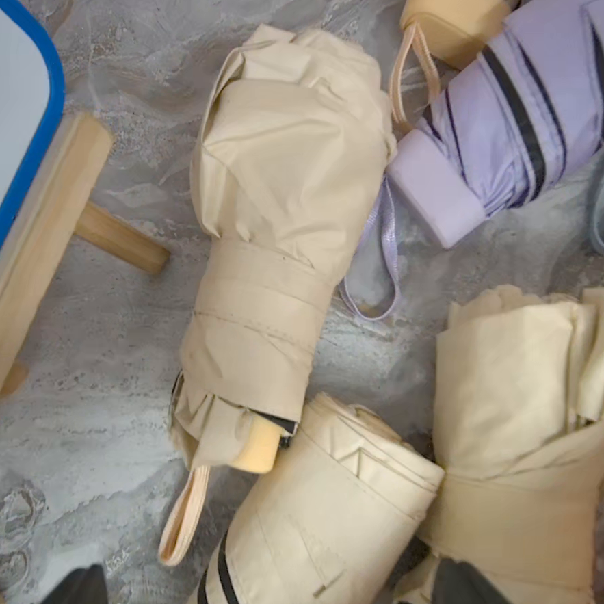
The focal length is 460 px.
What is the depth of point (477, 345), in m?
0.183
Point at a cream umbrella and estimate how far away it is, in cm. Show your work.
Pixel: (297, 145)
Edges: (184, 456), (333, 36)
Size in pixels = √((333 − 184)² + (456 − 36)²) = 446 px
Physical size ≈ 17.0 cm
Distance = focal length × physical size / size in pixels = 460 × 17.0 / 446 = 17.5 cm
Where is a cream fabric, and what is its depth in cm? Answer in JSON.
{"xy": [539, 424], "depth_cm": 17.2}
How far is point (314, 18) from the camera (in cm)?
25.3
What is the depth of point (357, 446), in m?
0.188
